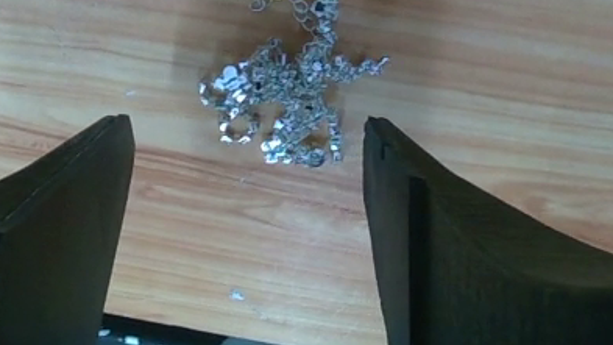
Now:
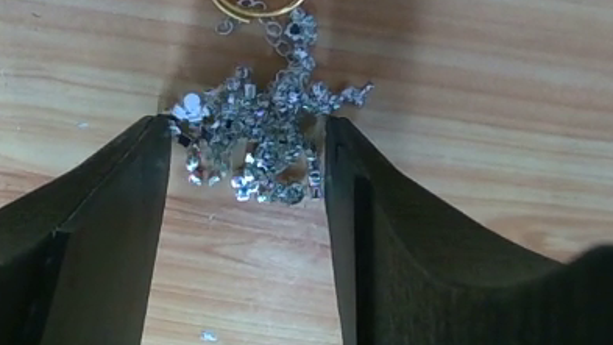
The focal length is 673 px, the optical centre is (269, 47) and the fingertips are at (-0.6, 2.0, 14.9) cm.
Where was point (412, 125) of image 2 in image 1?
[423, 96]
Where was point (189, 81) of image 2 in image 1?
[225, 53]
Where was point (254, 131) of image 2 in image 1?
[282, 98]
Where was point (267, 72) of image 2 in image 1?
[295, 45]
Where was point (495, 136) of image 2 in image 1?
[496, 107]
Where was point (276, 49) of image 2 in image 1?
[303, 24]
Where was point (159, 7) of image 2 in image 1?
out of view
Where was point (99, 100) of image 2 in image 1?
[145, 70]
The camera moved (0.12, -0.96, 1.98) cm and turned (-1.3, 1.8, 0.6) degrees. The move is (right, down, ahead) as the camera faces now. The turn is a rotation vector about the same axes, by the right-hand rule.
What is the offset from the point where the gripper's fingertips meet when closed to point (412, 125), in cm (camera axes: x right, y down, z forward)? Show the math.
Same point in image 1: (423, 96)
Lens distortion: small
With the camera's turn undone = (423, 96) rotated by (1.3, -1.8, -0.6) degrees = (401, 79)
Parallax in y = 79 − 125 = -46 px
Pixels from centre = 79 − 47 = 32 px
Depth = (focal length × move down − pixels from centre × move ahead) / parallax = (673 × (-0.96) − 32 × 1.98) / (-46) = (-646.08 − 63.36) / (-46) = -709.44 / (-46) = 15.4 cm
Right of the camera = (x − centre x) × depth / focal length = (412 − 269) × 15.4 / 673 = 3.3 cm
Down from the camera = (y − centre y) × depth / focal length = (125 − 47) × 15.4 / 673 = 1.8 cm
Offset = (right, down, depth) − fingertips = (3.3, 1.8, 15.4) − (-0.6, 2.0, 14.9) = (3.9, -0.2, 0.5) cm
Is that point where the fingertips would close? maybe
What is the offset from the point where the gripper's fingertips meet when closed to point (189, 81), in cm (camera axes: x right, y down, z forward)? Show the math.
Same point in image 1: (225, 53)
Lens distortion: small
With the camera's turn undone = (225, 53) rotated by (1.3, -1.8, -0.6) degrees = (204, 38)
Parallax in y = 38 − 81 = -43 px
Pixels from centre = 38 − 47 = -9 px
Depth = (focal length × move down − pixels from centre × move ahead) / parallax = (673 × (-0.96) − (-9) × 1.98) / (-43) = (-646.08 − (-17.82)) / (-43) = -628.26 / (-43) = 14.6 cm
Right of the camera = (x − centre x) × depth / focal length = (189 − 269) × 14.6 / 673 = -1.7 cm
Down from the camera = (y − centre y) × depth / focal length = (81 − 47) × 14.6 / 673 = 0.7 cm
Offset = (right, down, depth) − fingertips = (-1.7, 0.7, 14.6) − (-0.6, 2.0, 14.9) = (-1.1, -1.3, -0.3) cm
Is that point where the fingertips would close? maybe
